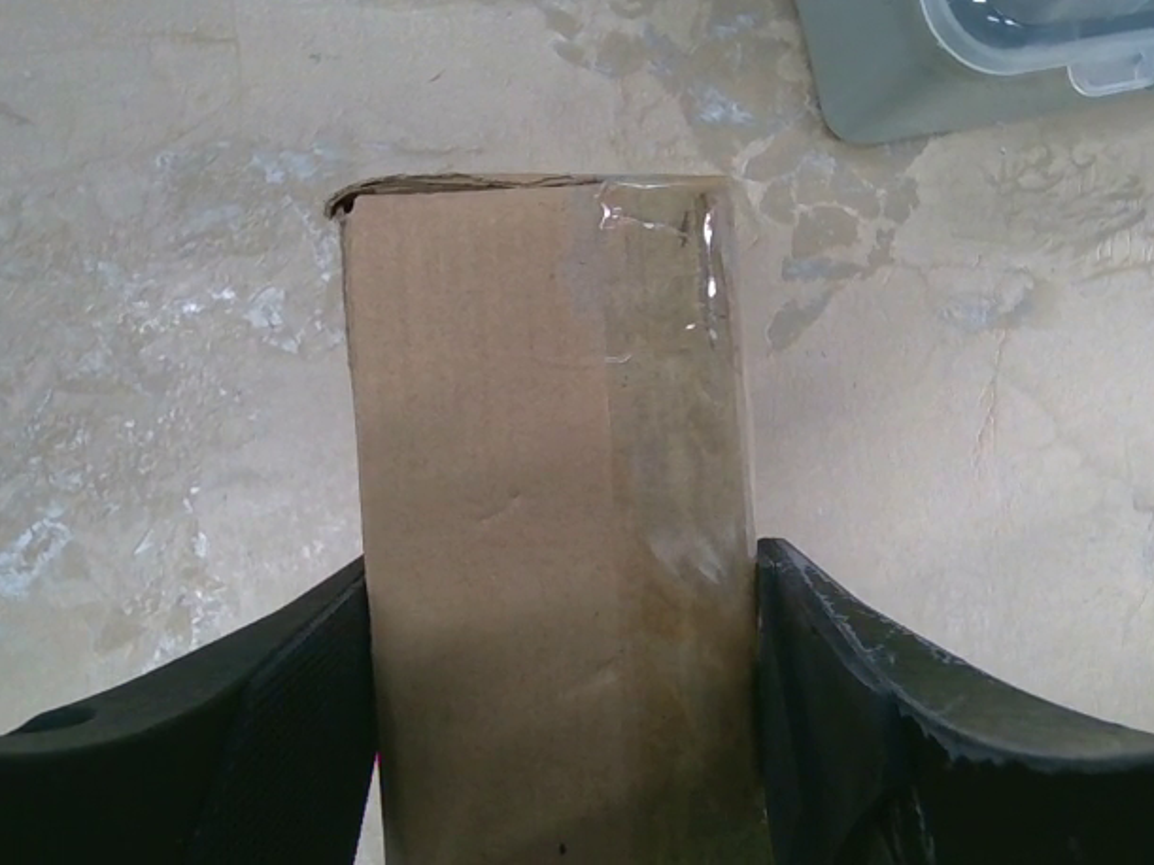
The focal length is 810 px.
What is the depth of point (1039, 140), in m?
0.342
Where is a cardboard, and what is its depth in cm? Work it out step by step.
Position in the image: (546, 356)
Edge pixels: (364, 537), (747, 507)
Size in the image = √((747 - 364)² + (537 - 507)²) = 384 px
Physical size ≈ 5.8 cm
Depth = focal length × physical size / size in the image = 810 × 5.8 / 384 = 12.2 cm
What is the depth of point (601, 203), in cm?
12.5
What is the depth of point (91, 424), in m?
0.280
